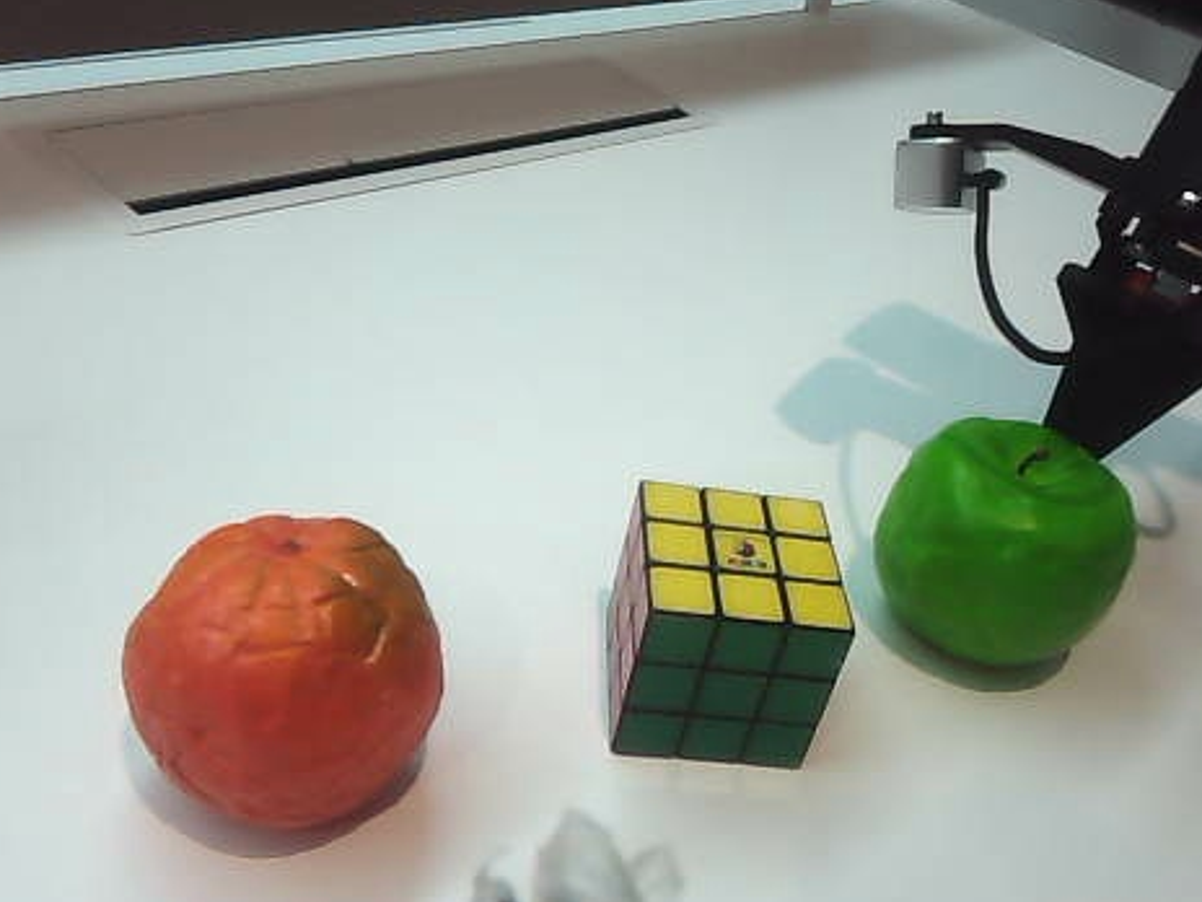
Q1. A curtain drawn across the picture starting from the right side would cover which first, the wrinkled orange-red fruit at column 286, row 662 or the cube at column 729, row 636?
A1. The cube

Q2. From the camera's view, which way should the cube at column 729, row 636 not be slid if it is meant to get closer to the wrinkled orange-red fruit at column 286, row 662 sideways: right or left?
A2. Right

